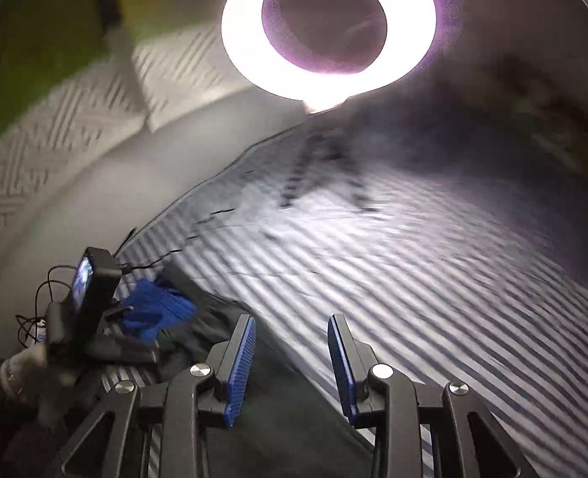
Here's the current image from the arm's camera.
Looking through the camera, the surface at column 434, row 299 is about thirty-two centimetres away.
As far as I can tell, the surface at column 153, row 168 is forty-six centimetres from the camera.
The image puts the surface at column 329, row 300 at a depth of thirty-five centimetres.
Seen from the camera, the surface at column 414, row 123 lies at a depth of seventy-one centimetres.
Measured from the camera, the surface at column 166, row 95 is thirty-four centimetres away.
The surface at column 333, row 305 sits thirty-four centimetres from the camera.
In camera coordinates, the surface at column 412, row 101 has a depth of eighty-seven centimetres.
